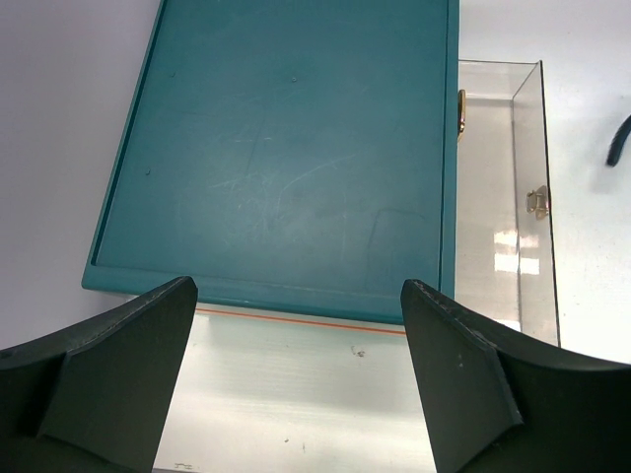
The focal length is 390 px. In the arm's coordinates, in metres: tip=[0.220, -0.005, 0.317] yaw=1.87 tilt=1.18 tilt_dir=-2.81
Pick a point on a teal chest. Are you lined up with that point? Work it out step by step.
Teal chest: at (286, 148)
Going straight down, the gripper lands at: (312, 311)
Offset right in the image ≈ -0.017 m
Offset up in the image ≈ 0.105 m
Image right, in the arm's axes = (cos(yaw), sin(yaw)) = (cos(1.87), sin(1.87)) = (-0.295, 0.956)
Image up, in the arm's axes = (-sin(yaw), cos(yaw)) = (-0.956, -0.295)
Move = offset right * image right + offset up * image up = -0.017 * (-0.295, 0.956) + 0.105 * (-0.956, -0.295) = (-0.095, -0.047) m
Target = tip + move = (0.220, -0.005) + (-0.095, -0.047) = (0.125, -0.052) m
Length of the move = sqrt((-0.095)^2 + (-0.047)^2) = 0.106 m
Lined up (within 0.02 m)? 0.106 >= 0.02, so no
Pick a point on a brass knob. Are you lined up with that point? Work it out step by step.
Brass knob: at (537, 200)
Going straight down, the gripper lands at: (312, 311)
Offset right in the image ≈ 0.232 m
Offset up in the image ≈ 0.140 m
Image right, in the arm's axes = (cos(yaw), sin(yaw)) = (cos(1.87), sin(1.87)) = (-0.295, 0.956)
Image up, in the arm's axes = (-sin(yaw), cos(yaw)) = (-0.956, -0.295)
Move = offset right * image right + offset up * image up = 0.232 * (-0.295, 0.956) + 0.140 * (-0.956, -0.295) = (-0.202, 0.180) m
Target = tip + move = (0.220, -0.005) + (-0.202, 0.180) = (0.018, 0.175) m
Length of the move = sqrt((-0.202)^2 + 0.180^2) = 0.271 m
Lined up (within 0.02 m)? 0.271 >= 0.02, so no
